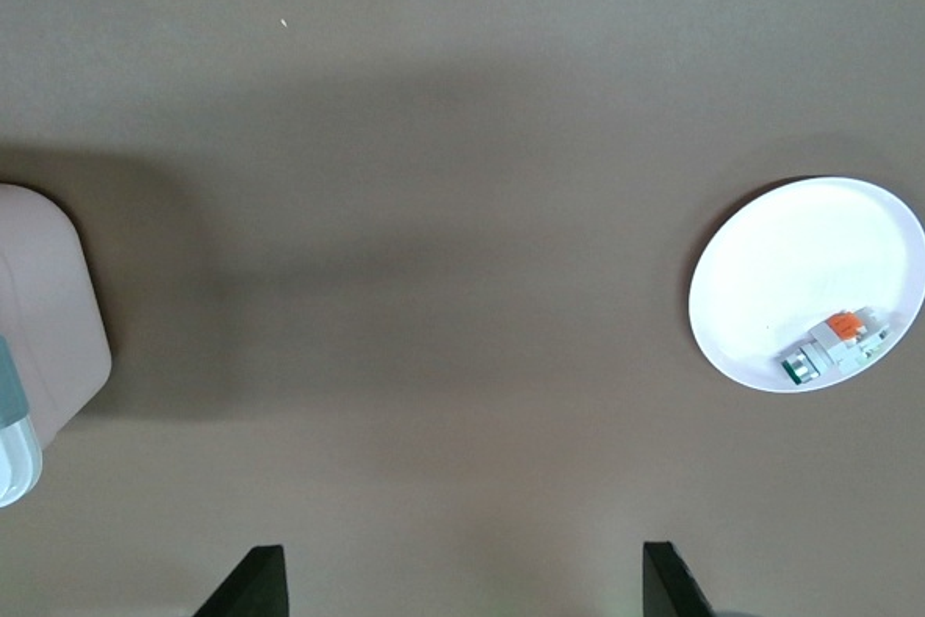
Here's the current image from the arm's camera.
If the hand keeps moving straight where it points, how far until the fingertips are level with the pink plate at x=781, y=279 (millimeters)?
337 millimeters or so.
If the hand keeps moving straight where it points, how far until the fingertips are level with the box at x=47, y=317 (millimeters)?
297 millimeters or so.
Should the jaws be shifted right to match up with the box at x=47, y=317?
No.
